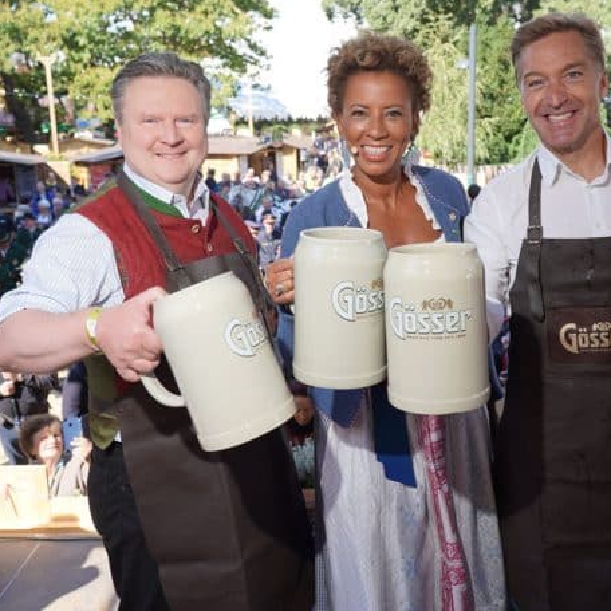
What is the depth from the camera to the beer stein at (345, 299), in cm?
118.5
